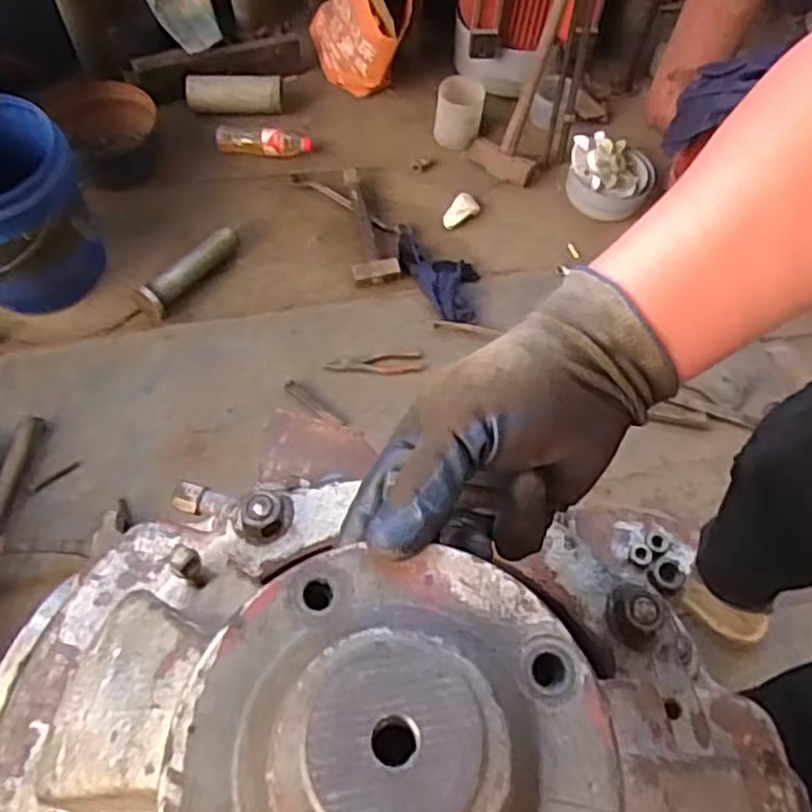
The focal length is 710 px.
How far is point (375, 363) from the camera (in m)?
1.381
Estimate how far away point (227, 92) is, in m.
1.684
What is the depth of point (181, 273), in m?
1.449
